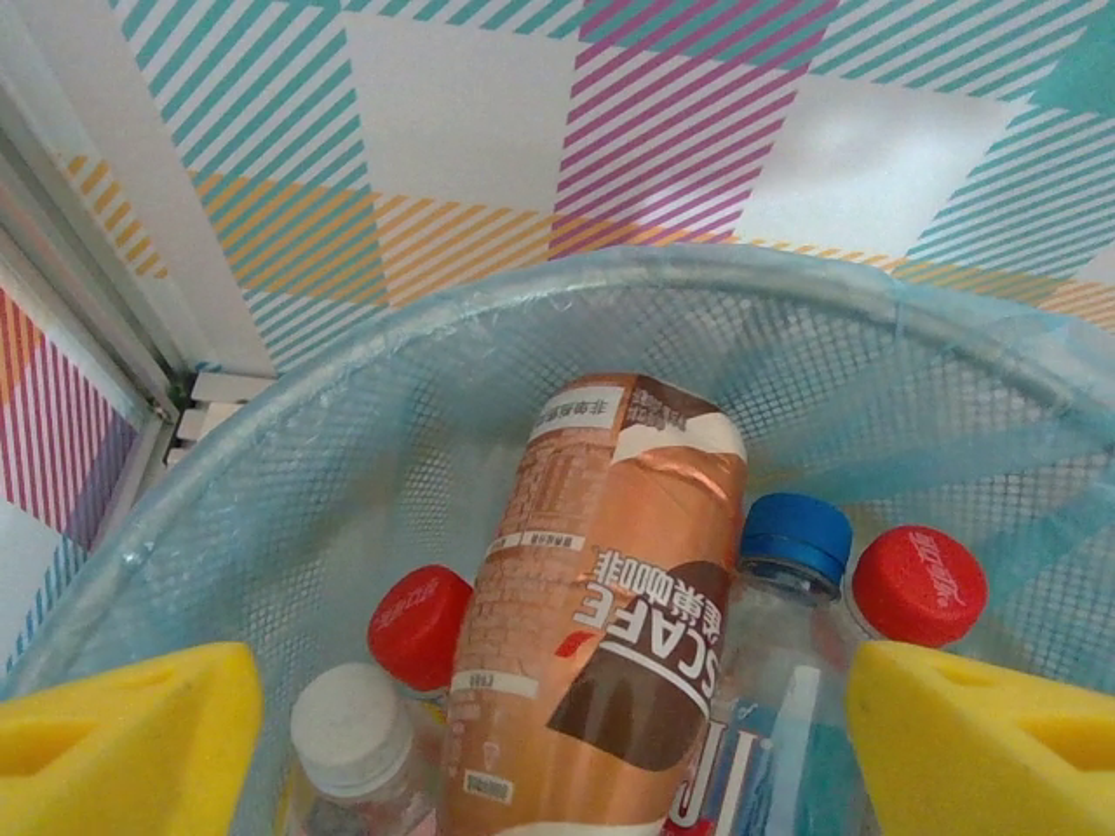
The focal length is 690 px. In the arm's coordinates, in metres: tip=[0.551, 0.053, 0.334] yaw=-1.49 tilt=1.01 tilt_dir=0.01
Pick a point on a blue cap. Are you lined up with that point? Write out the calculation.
Blue cap: pixel (798, 530)
Going straight down, the gripper lands at: (525, 726)
Error right in the picture ~ 0.080 m
Error up in the picture ~ 0.055 m
Picture right, in the arm's axes = (cos(yaw), sin(yaw)) = (cos(-1.49), sin(-1.49)) = (0.081, -0.997)
Picture up, in the arm's axes = (-sin(yaw), cos(yaw)) = (0.997, 0.081)
Move = error right * picture right + error up * picture up = 0.080 * (0.081, -0.997) + 0.055 * (0.997, 0.081) = (0.061, -0.075) m
Target = tip + move = (0.551, 0.053) + (0.061, -0.075) = (0.612, -0.022) m
Distance to move = sqrt(0.061**2 + (-0.075)**2) = 0.097 m
Lined up (within 0.02 m)? 0.097 >= 0.02, so no
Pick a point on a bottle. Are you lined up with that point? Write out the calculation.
Bottle: pixel (361, 779)
Going straight down, the gripper lands at: (525, 726)
Error right in the picture ~ -0.038 m
Error up in the picture ~ -0.006 m
Picture right, in the arm's axes = (cos(yaw), sin(yaw)) = (cos(-1.49), sin(-1.49)) = (0.081, -0.997)
Picture up, in the arm's axes = (-sin(yaw), cos(yaw)) = (0.997, 0.081)
Move = error right * picture right + error up * picture up = -0.038 * (0.081, -0.997) + (-0.006) * (0.997, 0.081) = (-0.009, 0.037) m
Target = tip + move = (0.551, 0.053) + (-0.009, 0.037) = (0.542, 0.090) m
Distance to move = sqrt((-0.009)**2 + 0.037**2) = 0.038 m
Lined up (within 0.02 m)? 0.038 >= 0.02, so no
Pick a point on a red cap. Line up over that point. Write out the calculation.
Red cap: pixel (420, 613)
Going straight down, the gripper lands at: (525, 726)
Error right in the picture ~ -0.025 m
Error up in the picture ~ 0.030 m
Picture right, in the arm's axes = (cos(yaw), sin(yaw)) = (cos(-1.49), sin(-1.49)) = (0.081, -0.997)
Picture up, in the arm's axes = (-sin(yaw), cos(yaw)) = (0.997, 0.081)
Move = error right * picture right + error up * picture up = -0.025 * (0.081, -0.997) + 0.030 * (0.997, 0.081) = (0.028, 0.027) m
Target = tip + move = (0.551, 0.053) + (0.028, 0.027) = (0.579, 0.080) m
Distance to move = sqrt(0.028**2 + 0.027**2) = 0.039 m
Lined up already (within 0.02 m)? 0.039 >= 0.02, so no
